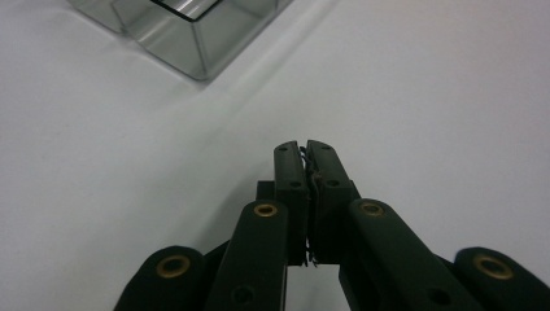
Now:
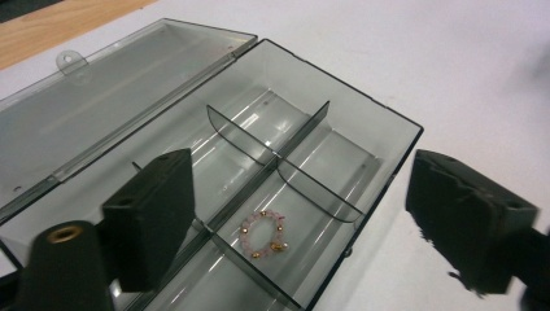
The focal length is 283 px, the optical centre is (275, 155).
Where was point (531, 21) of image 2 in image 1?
out of view
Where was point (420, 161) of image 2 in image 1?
on the gripper
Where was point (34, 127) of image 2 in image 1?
out of view
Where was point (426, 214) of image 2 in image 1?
on the gripper
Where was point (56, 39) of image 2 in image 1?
out of view
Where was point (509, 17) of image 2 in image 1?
out of view
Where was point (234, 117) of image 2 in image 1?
out of view
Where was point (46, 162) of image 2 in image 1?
out of view
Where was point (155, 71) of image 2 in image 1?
out of view
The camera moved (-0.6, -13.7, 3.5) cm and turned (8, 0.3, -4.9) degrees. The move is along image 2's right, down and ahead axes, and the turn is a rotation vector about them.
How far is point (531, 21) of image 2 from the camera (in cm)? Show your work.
Same point in image 1: out of view, so can't triangulate
Depth by eye ≈ 32.2 cm
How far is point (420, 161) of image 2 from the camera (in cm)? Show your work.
Same point in image 1: it moves with the camera, so can't triangulate
Depth by eye ≈ 8.6 cm
